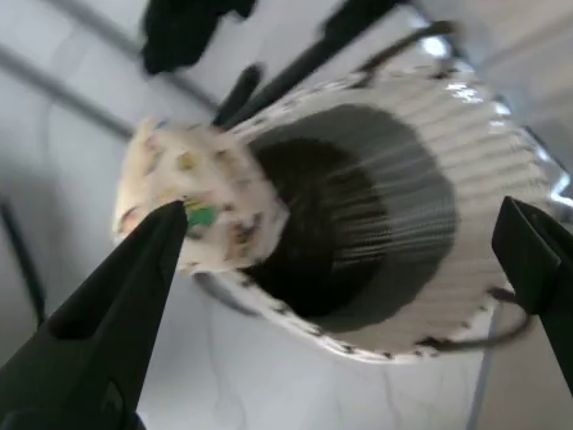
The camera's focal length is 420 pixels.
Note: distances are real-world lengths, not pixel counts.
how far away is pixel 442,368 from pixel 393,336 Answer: 67.6 cm
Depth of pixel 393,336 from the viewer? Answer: 47.7 cm
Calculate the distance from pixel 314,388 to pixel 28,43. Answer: 82.2 cm
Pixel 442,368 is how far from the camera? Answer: 104.0 cm
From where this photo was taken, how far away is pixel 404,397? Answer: 97.6 cm
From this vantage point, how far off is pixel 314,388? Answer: 87.1 cm
